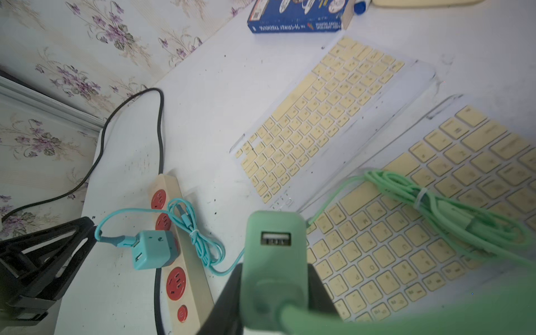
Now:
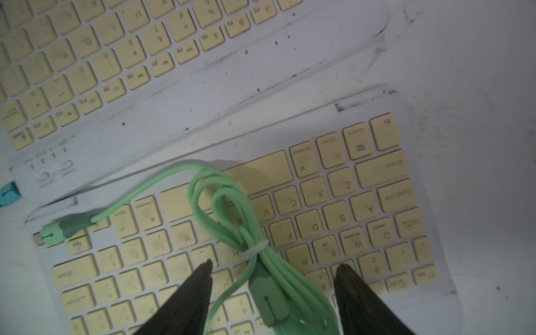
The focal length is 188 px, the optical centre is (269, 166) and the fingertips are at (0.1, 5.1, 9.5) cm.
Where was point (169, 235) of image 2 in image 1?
[352, 223]
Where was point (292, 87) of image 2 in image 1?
[394, 122]
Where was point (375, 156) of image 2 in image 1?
[472, 131]
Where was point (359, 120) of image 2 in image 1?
[447, 118]
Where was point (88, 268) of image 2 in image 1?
[310, 256]
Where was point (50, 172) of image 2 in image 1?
[281, 208]
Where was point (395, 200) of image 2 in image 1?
[510, 148]
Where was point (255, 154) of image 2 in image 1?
[387, 161]
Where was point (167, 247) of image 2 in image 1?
[354, 230]
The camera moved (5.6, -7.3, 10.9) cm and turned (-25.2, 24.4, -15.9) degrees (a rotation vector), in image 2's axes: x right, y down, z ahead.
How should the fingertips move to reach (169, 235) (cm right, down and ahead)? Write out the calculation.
Match in image 1: (352, 223)
Lens distortion: small
With the camera's turn undone = (352, 223) rotated by (25.2, -24.4, 15.9) degrees = (260, 145)
Shift in x = 260 - 169 = 91 px
Pixels from centre = 260 - 269 = -9 px
Depth = (focal length * move right - pixels from centre * move ahead) / shift = (188 * 5.6 - (-9) * 10.9) / 91 = (1052.8 - (-98.1)) / 91 = 1150.9 / 91 = 12.6 cm
Right of the camera: about -6.7 cm
Down from the camera: about 4.3 cm
Offset = (right, down, depth) - fingertips = (-6.7, 4.3, 12.6) - (0.1, 5.1, 9.5) = (-6.8, -0.8, 3.1) cm
Would closing now pinch that exact spot? no
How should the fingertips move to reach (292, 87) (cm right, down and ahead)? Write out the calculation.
Match in image 1: (394, 122)
Lens distortion: small
With the camera's turn undone = (394, 122) rotated by (25.2, -24.4, 15.9) degrees = (328, 65)
Shift in x = 328 - 292 = 36 px
Pixels from centre = 328 - 269 = 59 px
Depth = (focal length * move right - pixels from centre * move ahead) / shift = (188 * 5.6 - 59 * 10.9) / 36 = (1052.8 - 643.1) / 36 = 409.7 / 36 = 11.4 cm
Right of the camera: about 1.4 cm
Down from the camera: about -4.5 cm
Offset = (right, down, depth) - fingertips = (1.4, -4.5, 11.4) - (0.1, 5.1, 9.5) = (1.3, -9.6, 1.9) cm
Would closing now pinch that exact spot? no
